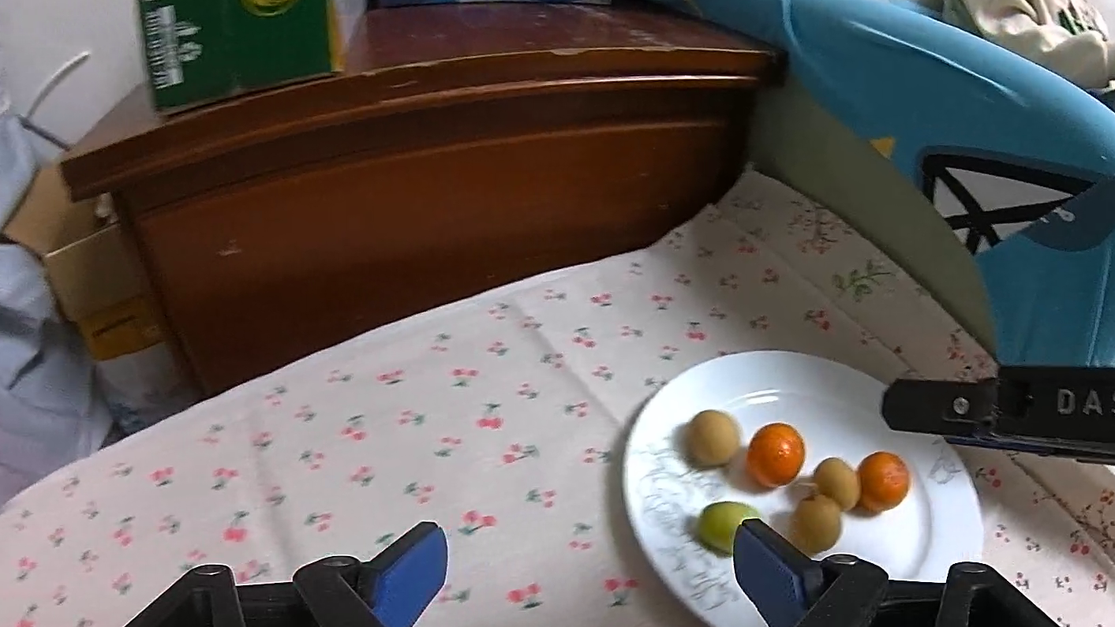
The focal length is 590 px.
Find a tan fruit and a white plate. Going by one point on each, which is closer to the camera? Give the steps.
Tan fruit: at (712, 437), depth ~ 29.4 cm
White plate: at (938, 554), depth ~ 26.3 cm
Depths: 26.3 < 29.4
Answer: white plate
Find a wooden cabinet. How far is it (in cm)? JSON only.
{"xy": [432, 177], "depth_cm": 34.8}
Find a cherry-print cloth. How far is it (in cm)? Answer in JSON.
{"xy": [402, 428], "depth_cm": 31.0}
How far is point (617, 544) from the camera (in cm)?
27.5
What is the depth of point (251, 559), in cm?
24.6
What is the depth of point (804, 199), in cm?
39.2
